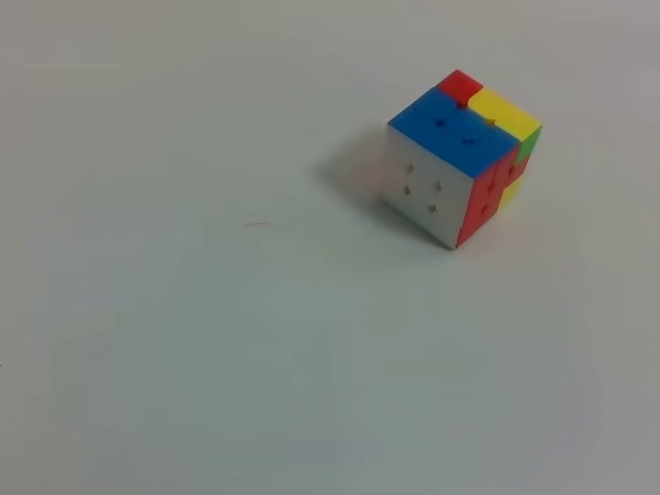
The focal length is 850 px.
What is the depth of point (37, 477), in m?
0.37
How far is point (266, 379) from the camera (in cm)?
40.4
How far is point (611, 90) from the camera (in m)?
0.52
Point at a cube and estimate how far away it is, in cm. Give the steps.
Pixel: (458, 146)
Endpoints: (408, 216), (499, 95)
Apparent size = √((499 - 408)² + (216 - 95)²) = 151 px
Actual size ≈ 7.5 cm
Distance = focal length × actual size / apparent size = 850 × 7.5 / 151 = 42.2 cm
